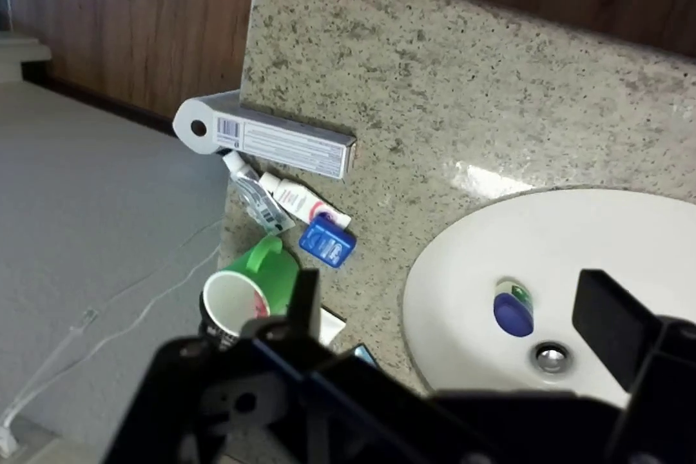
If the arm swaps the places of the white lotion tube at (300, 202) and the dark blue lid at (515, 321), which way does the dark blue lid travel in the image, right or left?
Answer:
left
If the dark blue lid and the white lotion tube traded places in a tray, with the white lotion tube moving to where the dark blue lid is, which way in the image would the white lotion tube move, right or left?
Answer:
right
